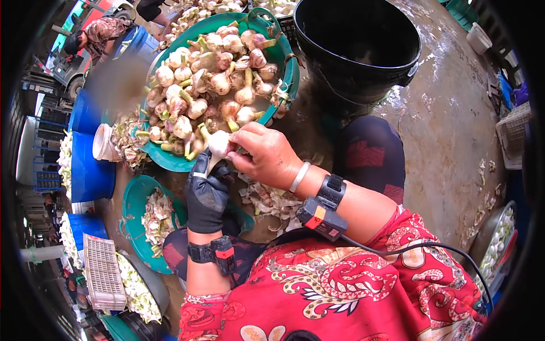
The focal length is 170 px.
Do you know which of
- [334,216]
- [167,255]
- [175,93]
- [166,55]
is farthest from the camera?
[166,55]

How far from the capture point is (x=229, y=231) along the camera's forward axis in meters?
0.554

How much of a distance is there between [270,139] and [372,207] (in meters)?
0.175

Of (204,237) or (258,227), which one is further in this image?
(258,227)

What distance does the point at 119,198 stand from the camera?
1046mm

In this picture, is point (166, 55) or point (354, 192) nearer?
point (354, 192)

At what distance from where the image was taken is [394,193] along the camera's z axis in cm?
24.4

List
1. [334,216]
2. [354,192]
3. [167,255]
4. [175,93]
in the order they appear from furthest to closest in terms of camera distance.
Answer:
[175,93]
[167,255]
[354,192]
[334,216]

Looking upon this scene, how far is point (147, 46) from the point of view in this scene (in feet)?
2.499

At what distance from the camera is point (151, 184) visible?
32.15 inches

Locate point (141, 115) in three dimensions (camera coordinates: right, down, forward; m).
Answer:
(-0.474, -0.178, 0.488)

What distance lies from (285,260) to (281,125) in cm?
60.0

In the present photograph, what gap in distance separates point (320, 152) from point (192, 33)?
0.690 m

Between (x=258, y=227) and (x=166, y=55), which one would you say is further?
(x=258, y=227)

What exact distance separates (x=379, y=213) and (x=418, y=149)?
0.639 meters

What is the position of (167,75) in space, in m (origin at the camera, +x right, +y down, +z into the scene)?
(-0.296, -0.253, 0.384)

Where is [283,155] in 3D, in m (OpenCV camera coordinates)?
(0.016, -0.012, 0.235)

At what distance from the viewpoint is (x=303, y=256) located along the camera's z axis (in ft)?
0.778

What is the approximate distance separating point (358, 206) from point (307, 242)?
12.4 cm

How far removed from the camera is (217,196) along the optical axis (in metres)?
0.295

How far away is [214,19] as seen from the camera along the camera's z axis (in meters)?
0.412

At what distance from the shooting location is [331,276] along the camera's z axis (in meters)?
0.167

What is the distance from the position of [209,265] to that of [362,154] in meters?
0.326
